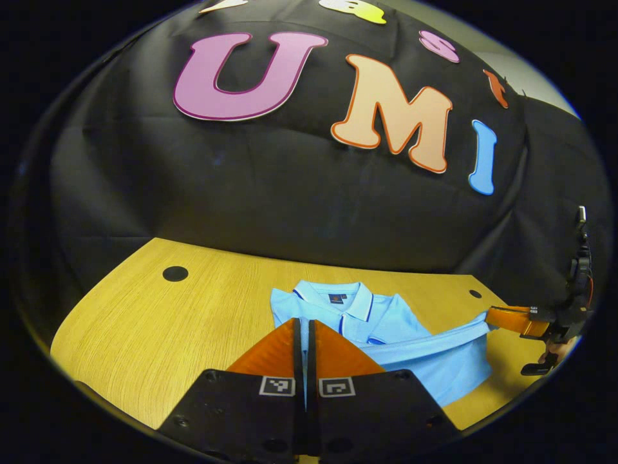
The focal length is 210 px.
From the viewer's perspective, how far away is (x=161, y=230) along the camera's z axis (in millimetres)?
421

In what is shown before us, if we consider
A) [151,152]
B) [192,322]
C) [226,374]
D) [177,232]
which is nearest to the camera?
[226,374]

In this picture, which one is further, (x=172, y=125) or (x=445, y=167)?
(x=445, y=167)

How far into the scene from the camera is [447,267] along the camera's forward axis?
0.59m

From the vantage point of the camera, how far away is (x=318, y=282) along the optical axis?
1.466 feet

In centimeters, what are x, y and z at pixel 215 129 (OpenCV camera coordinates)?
(-18.7, -23.7, 33.8)

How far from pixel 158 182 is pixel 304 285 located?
41.4cm

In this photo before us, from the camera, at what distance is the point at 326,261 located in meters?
0.52

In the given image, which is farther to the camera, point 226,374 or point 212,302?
point 212,302

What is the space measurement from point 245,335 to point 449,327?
39.1 centimetres

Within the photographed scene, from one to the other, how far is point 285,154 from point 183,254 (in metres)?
0.35

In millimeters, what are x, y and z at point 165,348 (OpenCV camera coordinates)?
(-184, 168, 173)

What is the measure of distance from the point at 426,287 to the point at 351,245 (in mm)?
249

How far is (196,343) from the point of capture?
20.2cm

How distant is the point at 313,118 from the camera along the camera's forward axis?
0.35 meters

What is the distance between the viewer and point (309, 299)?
1.181 feet

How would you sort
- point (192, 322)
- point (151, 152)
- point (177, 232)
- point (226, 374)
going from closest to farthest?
point (226, 374) < point (192, 322) < point (151, 152) < point (177, 232)

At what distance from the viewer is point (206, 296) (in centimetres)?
31.6

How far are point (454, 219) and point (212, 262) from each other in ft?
2.22

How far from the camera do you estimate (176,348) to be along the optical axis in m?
0.18

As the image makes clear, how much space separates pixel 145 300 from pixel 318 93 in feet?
1.78

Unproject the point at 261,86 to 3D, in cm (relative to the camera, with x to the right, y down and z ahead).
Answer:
(-9.3, -33.1, 30.4)

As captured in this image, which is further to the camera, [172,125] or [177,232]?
[177,232]
